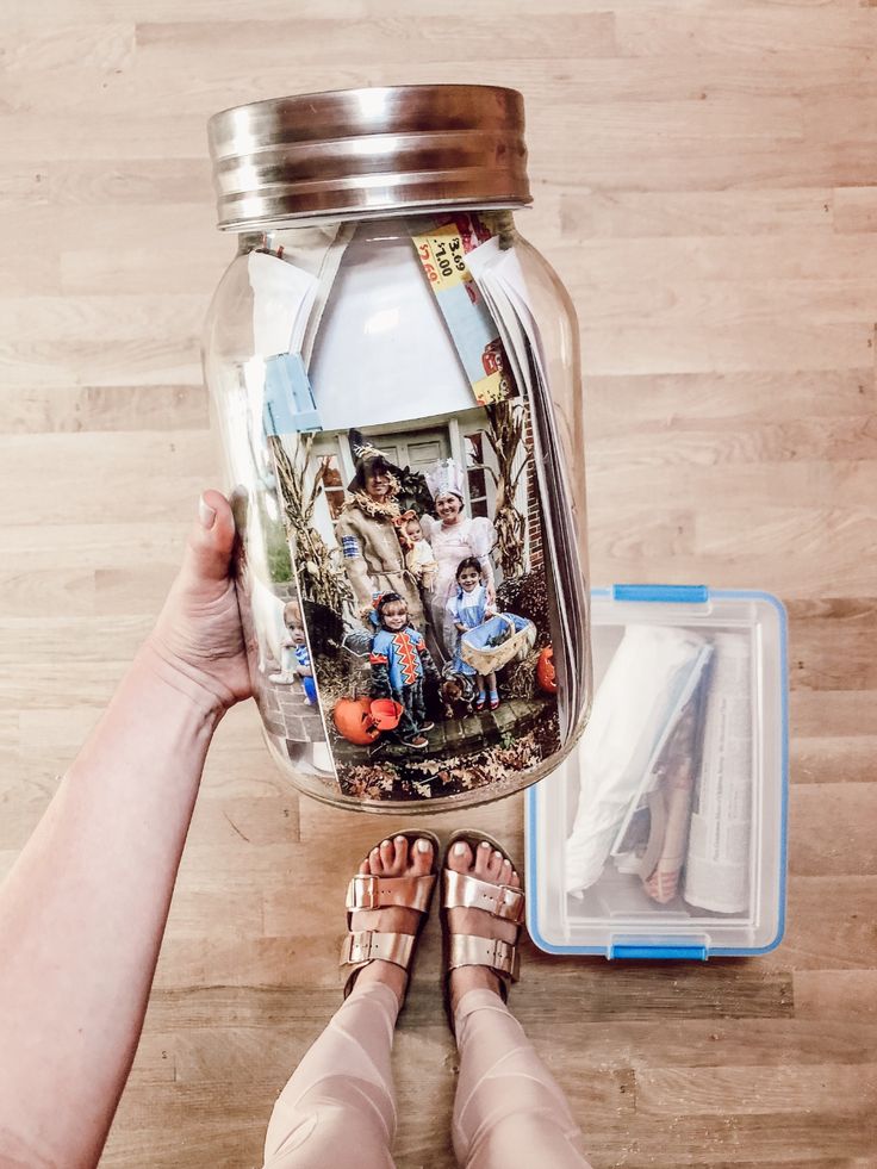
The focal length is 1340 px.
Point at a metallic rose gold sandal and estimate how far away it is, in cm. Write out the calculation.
Position in the image: (489, 903)
Opposite edges: (453, 1027), (472, 832)
Size in pixels = √((472 - 453)² + (1027 - 832)²) = 196 px
Actual size ≈ 21.5 cm
Distance from the camera = focal length · actual size / size in pixels = 1340 · 21.5 / 196 = 147.0 cm
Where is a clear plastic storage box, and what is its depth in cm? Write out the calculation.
Position in the image: (669, 785)
Opposite edges: (633, 957), (708, 589)
Size in pixels = √((708 - 633)² + (957 - 589)²) = 376 px
Actual size ≈ 39.0 cm
Distance from the camera = focal length · actual size / size in pixels = 1340 · 39.0 / 376 = 139.0 cm
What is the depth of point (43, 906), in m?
1.097
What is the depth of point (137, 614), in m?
1.455
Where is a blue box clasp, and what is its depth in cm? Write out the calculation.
Position in the image: (663, 594)
Opposite edges: (613, 591), (708, 595)
Size in pixels = √((708 - 613)² + (595 - 591)²) = 95 px
Actual size ≈ 9.8 cm
Distance from the camera = focal length · actual size / size in pixels = 1340 · 9.8 / 95 = 138.2 cm
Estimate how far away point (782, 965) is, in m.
1.496
